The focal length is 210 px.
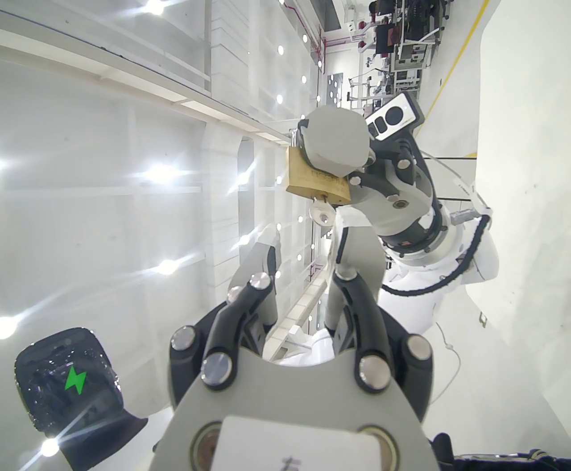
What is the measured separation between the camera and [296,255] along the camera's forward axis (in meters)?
6.501

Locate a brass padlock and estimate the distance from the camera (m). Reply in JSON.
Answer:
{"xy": [312, 179], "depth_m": 0.139}

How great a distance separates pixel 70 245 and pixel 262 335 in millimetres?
3301

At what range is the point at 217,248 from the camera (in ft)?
13.228

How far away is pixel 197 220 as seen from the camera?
3800 mm

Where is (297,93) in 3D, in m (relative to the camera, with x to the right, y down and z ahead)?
(0.330, -3.745, 5.890)

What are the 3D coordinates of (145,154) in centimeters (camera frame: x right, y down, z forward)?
(-195.6, -101.1, 288.9)

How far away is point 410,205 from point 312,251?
7.220m

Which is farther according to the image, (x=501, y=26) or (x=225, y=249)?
(x=225, y=249)

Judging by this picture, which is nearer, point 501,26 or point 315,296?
point 501,26

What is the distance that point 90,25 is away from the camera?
79.95 inches

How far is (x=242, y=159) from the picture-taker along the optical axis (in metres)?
4.493

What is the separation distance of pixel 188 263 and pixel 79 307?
155.1 cm

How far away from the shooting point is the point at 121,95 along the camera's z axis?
2478 millimetres

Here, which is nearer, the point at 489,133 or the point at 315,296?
the point at 489,133

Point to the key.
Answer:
(323, 215)

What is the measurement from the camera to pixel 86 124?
2312 millimetres

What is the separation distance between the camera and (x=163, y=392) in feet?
11.034

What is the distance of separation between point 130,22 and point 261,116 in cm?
264.8
